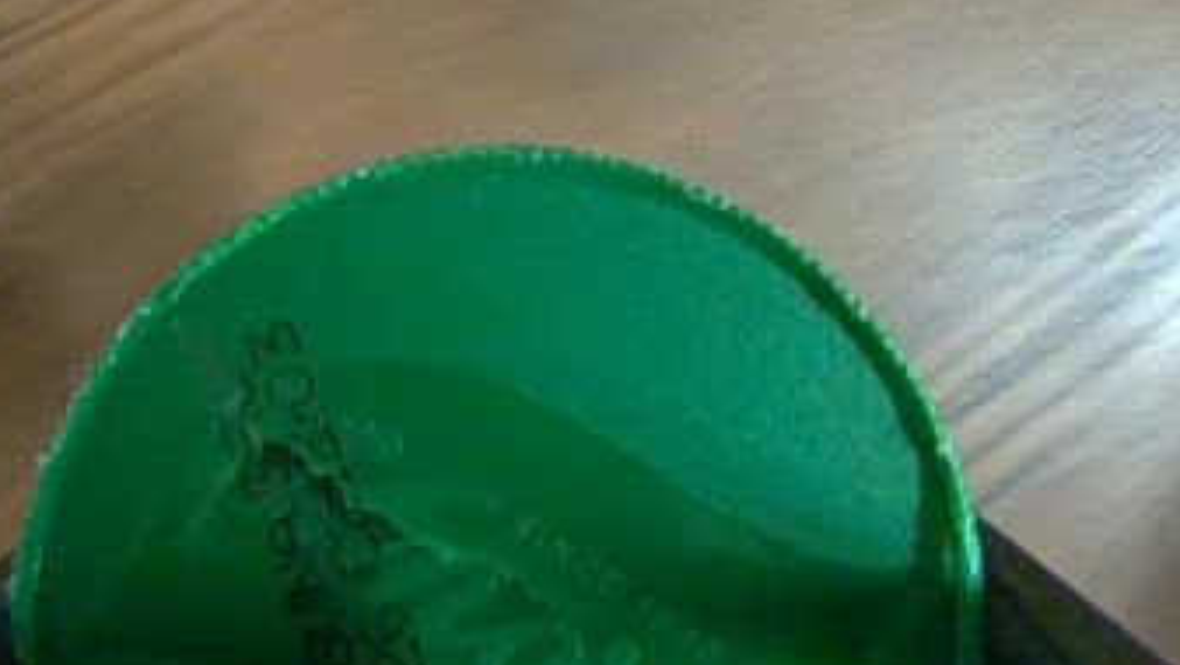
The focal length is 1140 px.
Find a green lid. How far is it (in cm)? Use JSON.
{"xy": [502, 530], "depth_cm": 7.4}
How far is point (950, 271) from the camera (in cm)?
24.0
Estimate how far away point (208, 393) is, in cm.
7.4
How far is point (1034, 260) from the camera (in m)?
0.243
